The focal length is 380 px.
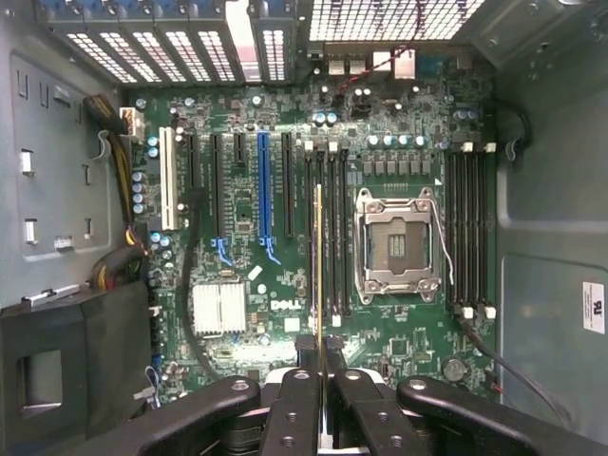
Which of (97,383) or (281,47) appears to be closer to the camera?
(97,383)

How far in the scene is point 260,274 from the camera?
1.087 ft

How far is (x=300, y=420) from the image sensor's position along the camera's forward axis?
0.083m

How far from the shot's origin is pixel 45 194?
220 millimetres

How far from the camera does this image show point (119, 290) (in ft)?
0.855

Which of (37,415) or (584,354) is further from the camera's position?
(584,354)

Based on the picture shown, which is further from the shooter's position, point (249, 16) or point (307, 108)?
point (307, 108)

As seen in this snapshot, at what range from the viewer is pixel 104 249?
288mm

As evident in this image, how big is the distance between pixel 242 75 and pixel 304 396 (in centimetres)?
27.3

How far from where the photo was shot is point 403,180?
0.332 metres

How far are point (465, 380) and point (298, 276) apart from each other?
0.594ft

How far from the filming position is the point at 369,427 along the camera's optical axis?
80mm

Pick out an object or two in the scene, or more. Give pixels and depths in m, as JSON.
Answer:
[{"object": "processor socket", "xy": [399, 243], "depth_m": 0.331}]

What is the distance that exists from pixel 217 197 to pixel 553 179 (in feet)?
0.860

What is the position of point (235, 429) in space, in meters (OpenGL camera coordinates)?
(-0.017, -0.050, -0.095)

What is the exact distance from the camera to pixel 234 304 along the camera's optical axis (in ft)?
1.065

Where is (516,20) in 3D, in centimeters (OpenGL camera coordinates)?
(13.3, 13.3, -23.1)

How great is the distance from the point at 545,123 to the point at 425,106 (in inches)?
3.80
